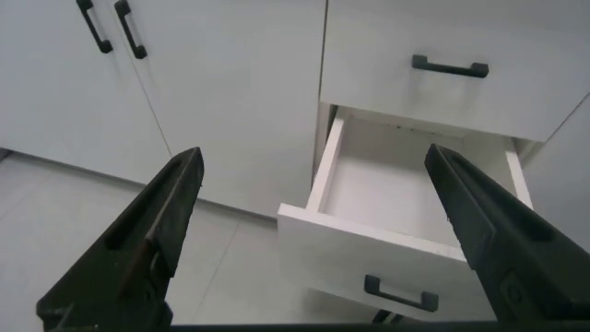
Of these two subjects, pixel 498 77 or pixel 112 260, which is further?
pixel 498 77

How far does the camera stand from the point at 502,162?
1.651 feet

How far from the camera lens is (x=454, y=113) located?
467 millimetres

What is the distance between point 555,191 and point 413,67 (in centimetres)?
35.9

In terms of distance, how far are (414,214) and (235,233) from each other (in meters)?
0.538

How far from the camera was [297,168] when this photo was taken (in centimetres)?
66.9

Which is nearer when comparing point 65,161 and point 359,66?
point 359,66

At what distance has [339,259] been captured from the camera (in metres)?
0.414

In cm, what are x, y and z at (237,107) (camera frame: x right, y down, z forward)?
(-10.5, -12.2, 58.6)

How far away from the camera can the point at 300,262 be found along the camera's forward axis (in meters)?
0.451

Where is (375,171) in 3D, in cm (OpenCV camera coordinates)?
(18.1, 0.4, 64.4)

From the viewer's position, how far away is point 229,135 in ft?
2.136

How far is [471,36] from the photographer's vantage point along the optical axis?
380 millimetres

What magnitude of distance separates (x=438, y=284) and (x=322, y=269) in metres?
0.159

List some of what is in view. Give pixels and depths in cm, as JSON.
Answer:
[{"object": "open drawer", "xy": [369, 242], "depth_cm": 36.6}]

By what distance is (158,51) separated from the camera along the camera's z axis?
1.774ft

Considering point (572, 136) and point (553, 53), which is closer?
point (553, 53)

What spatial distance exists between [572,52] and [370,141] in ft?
1.261
